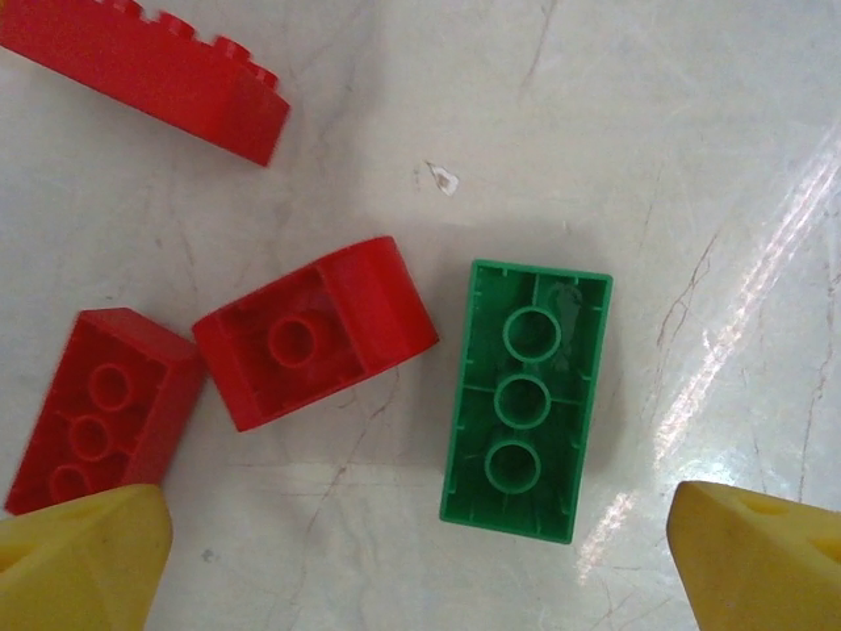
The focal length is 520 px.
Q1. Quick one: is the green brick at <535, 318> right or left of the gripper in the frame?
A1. right

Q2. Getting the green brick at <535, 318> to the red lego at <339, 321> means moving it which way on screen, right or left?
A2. left

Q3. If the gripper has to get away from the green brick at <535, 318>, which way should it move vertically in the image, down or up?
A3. down

